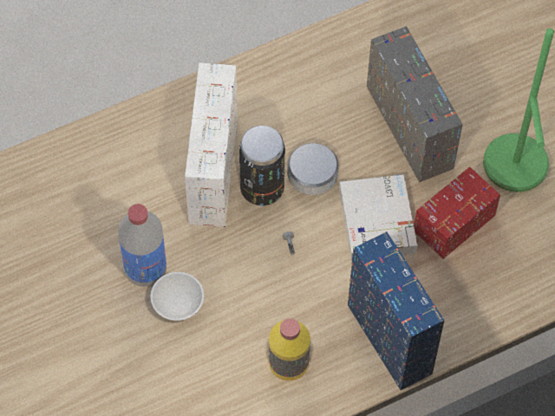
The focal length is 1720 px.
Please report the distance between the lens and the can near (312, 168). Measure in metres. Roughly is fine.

2.8

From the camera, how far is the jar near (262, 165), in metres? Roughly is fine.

2.7

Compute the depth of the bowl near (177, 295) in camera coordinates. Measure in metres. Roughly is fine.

2.8

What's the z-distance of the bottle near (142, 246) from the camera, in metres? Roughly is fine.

2.7

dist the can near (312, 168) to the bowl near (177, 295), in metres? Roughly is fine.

0.3

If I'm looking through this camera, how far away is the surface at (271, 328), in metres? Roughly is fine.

2.6

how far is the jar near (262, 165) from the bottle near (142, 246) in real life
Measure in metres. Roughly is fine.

0.2

